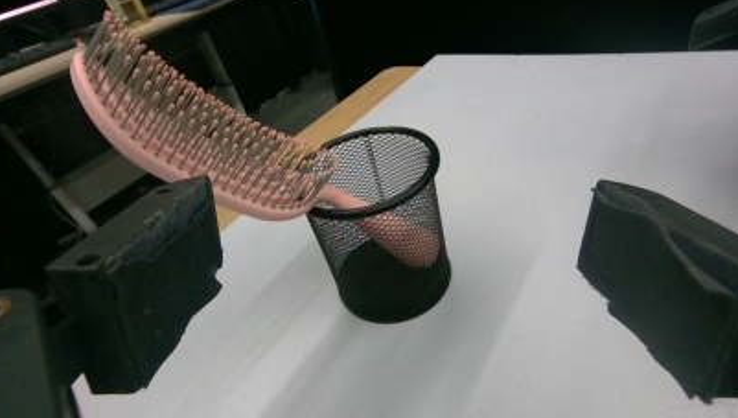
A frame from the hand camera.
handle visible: Yes
